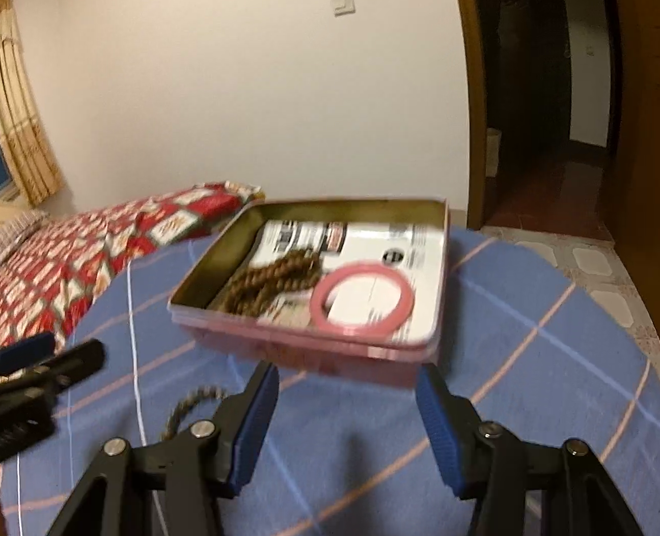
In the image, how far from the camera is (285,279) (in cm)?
25.7

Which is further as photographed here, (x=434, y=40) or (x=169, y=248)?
(x=434, y=40)

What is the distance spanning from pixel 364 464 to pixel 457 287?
14.6 centimetres

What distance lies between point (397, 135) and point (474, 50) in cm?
49.2

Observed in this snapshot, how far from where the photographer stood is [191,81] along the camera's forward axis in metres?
1.257

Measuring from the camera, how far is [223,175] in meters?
1.588

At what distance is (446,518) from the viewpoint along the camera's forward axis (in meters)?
0.106

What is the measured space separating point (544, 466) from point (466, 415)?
1.17 inches

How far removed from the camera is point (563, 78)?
5.572 ft

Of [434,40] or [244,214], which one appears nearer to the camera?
[244,214]

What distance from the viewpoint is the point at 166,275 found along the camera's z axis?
1.069 feet

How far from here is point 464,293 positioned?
219mm

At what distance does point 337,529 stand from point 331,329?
132 millimetres

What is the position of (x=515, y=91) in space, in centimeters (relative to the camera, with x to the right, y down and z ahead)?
(152.8, -152.2, 197.6)

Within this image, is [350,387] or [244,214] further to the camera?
[244,214]

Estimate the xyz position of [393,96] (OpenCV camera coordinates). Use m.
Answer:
(0.242, -0.684, 1.085)

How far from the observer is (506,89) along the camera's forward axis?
1996 mm
